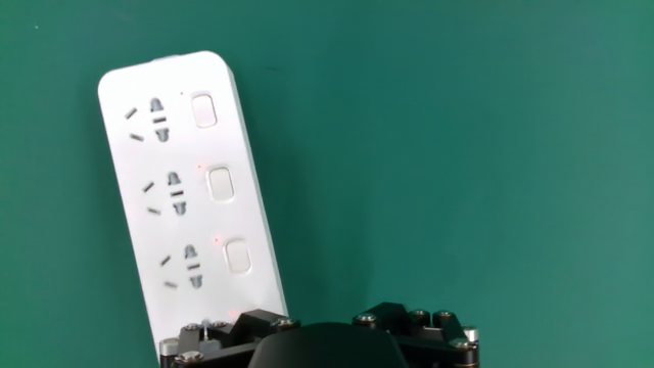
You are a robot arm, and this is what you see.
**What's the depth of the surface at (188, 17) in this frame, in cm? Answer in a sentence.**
From the lens, the surface at (188, 17) is about 28.8 centimetres away.

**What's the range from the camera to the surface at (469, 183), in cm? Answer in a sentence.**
The camera is separated from the surface at (469, 183) by 29.5 centimetres.

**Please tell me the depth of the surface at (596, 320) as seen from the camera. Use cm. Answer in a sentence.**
The surface at (596, 320) appears at a camera distance of 29.8 centimetres.

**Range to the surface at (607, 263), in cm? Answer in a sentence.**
The depth of the surface at (607, 263) is 29.8 centimetres.

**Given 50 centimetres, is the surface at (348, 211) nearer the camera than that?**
yes

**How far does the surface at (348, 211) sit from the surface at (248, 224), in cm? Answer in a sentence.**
The distance separating the surface at (248, 224) and the surface at (348, 211) is roughly 6.5 centimetres.

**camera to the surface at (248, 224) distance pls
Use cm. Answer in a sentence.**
Relative to the camera, the surface at (248, 224) sits at a depth of 26.3 centimetres.

